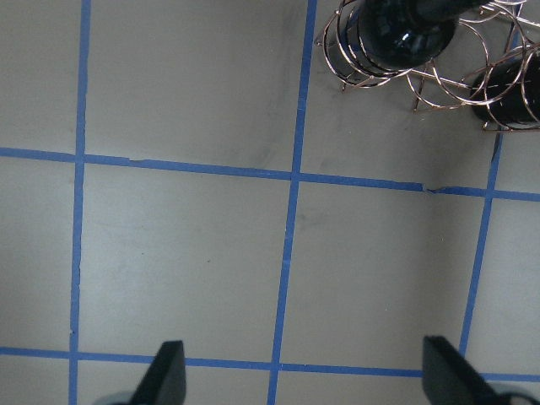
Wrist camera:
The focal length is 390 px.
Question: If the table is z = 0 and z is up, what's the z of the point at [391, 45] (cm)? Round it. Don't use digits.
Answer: sixteen centimetres

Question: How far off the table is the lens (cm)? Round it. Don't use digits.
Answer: forty-five centimetres

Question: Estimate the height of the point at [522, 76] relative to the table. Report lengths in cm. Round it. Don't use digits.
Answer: ten centimetres

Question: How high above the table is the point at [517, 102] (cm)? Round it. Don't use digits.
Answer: nine centimetres

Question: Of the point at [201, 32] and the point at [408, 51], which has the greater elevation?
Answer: the point at [408, 51]

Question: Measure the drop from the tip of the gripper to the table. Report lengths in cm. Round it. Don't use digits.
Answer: thirty centimetres

